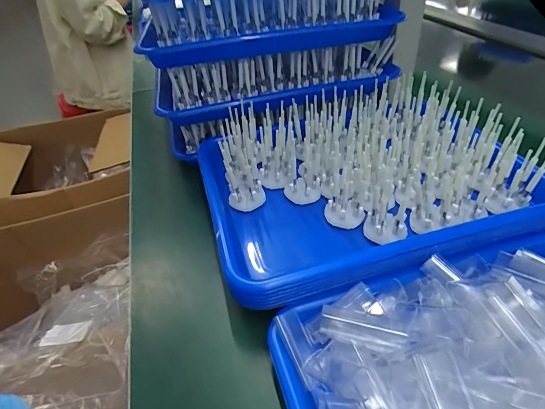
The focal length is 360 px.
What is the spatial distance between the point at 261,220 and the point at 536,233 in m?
0.259

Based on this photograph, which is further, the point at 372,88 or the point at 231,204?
the point at 372,88

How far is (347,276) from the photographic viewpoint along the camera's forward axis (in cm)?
29.3

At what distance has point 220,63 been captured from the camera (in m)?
0.439

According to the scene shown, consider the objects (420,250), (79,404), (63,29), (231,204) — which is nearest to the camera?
(420,250)

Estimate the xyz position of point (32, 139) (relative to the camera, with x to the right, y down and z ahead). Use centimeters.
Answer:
(-74.1, -20.0, 109.1)

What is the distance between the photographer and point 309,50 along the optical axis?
1.517 ft

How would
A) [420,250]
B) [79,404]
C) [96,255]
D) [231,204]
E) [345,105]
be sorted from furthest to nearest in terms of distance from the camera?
[96,255], [79,404], [345,105], [231,204], [420,250]

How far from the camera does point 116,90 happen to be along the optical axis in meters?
1.198

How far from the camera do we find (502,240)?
325mm

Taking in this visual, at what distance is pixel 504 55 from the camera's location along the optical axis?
134.1 centimetres

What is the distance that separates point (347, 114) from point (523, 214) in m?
0.210

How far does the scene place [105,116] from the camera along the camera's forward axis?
111.0 centimetres

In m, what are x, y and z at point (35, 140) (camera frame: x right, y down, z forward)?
(-0.731, -0.197, 1.091)

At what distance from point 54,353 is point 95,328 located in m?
0.062

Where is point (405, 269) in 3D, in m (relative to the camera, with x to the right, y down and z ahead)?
(0.112, 0.054, 0.301)

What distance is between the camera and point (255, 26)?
1.502ft

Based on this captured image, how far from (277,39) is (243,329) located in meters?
0.329

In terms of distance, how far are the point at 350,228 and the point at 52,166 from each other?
43.48 inches

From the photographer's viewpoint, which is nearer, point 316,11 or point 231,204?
point 231,204

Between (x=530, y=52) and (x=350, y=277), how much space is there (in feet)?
4.700

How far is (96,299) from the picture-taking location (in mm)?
641

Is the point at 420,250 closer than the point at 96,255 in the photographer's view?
Yes
